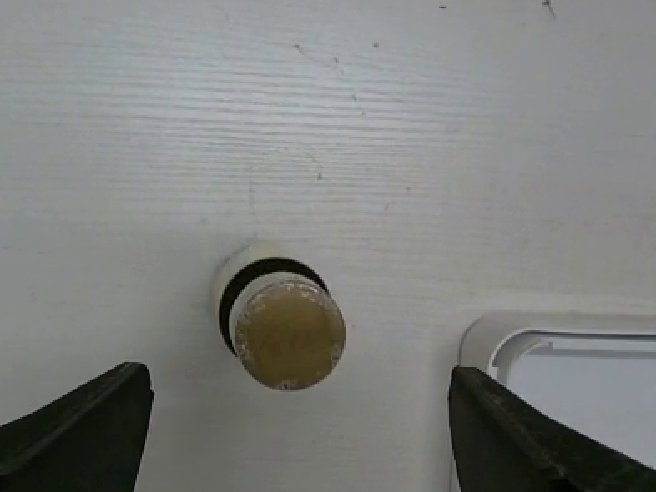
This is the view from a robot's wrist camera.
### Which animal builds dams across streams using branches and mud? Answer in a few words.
The beaver

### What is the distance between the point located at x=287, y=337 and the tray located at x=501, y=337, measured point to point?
15.6 cm.

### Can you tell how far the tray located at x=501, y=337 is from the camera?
28.8 cm.

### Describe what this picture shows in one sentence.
Two dark gripper fingers reach over a pale surface where a small round object with a brownish-yellow top stands near the corner of a white tray or container.

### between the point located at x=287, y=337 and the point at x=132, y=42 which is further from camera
The point at x=132, y=42.

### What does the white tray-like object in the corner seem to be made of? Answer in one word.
Plastic

